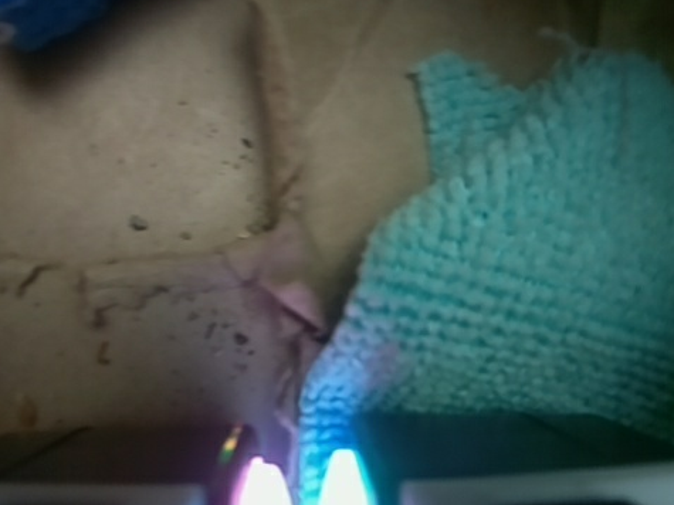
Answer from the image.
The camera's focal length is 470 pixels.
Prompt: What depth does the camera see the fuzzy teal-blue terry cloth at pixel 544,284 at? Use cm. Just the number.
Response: 6.4

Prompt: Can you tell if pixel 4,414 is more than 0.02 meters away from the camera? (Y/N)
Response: Y

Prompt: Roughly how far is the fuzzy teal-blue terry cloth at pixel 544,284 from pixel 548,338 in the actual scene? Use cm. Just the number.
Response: 0.8

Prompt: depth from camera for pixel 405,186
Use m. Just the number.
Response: 0.066

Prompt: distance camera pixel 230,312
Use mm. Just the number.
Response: 64

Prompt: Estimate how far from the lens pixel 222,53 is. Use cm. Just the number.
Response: 6.3

